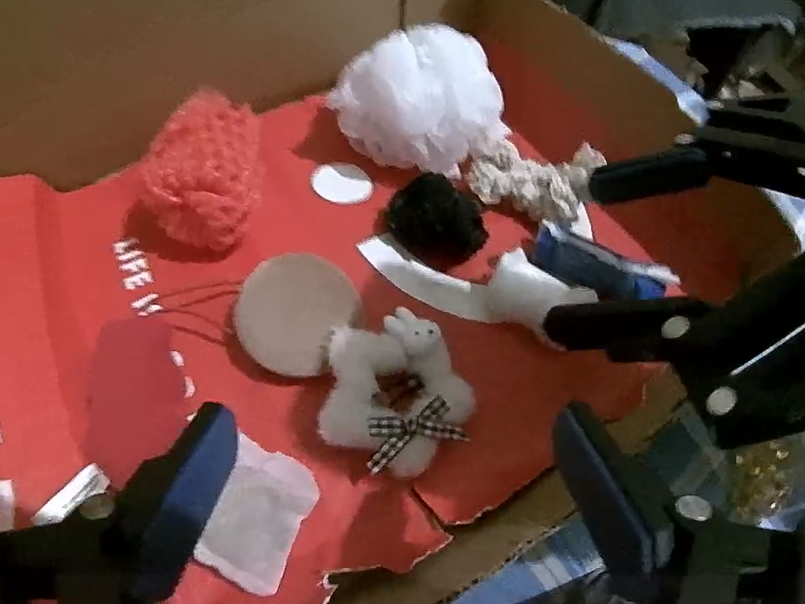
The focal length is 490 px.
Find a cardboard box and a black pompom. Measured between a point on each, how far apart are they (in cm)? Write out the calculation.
Cardboard box: at (57, 72), depth: about 18.5 cm
Black pompom: at (434, 220), depth: about 21.9 cm
Difference across the image: about 19.9 cm
Depth difference = 21.9 - 18.5 = 3.4 cm
Total distance = sqrt(difference across the image^2 + depth difference^2) = sqrt(19.9^2 + 3.4^2) = 20.2 cm
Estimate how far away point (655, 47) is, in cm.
117.9
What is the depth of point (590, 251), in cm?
22.8
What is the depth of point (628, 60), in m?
0.23
